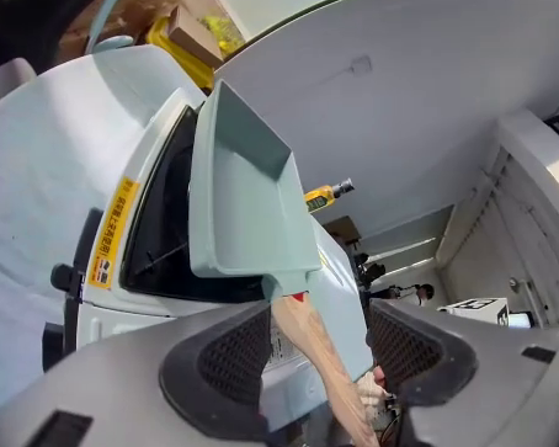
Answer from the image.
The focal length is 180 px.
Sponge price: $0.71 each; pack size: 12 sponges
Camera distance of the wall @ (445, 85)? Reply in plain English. That's 27.3in.
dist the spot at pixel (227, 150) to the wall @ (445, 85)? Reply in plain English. About 55.6in, straight-line.
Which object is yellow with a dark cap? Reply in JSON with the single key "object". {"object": "bottle"}
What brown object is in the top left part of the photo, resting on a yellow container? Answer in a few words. a cardboard box
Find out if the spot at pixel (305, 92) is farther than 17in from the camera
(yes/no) yes
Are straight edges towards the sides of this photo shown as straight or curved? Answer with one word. Curved
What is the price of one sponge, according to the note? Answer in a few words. $0.71 each
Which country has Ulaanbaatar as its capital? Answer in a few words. Mongolia
